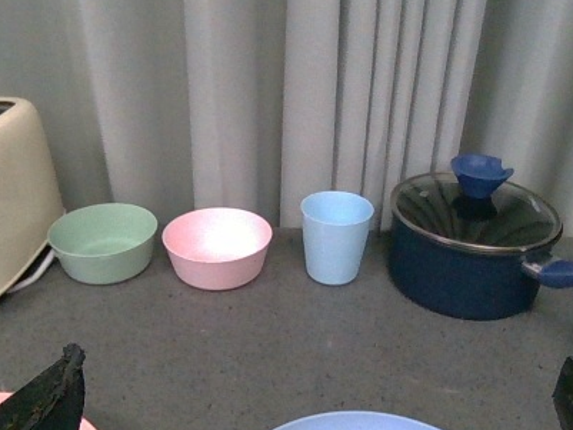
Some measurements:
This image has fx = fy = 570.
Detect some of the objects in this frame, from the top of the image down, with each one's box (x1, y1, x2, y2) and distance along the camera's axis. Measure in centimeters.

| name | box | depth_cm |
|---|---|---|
| light blue cup | [302, 191, 374, 286] | 55.4 |
| green bowl | [47, 203, 157, 284] | 65.9 |
| pink bowl | [161, 207, 273, 290] | 64.9 |

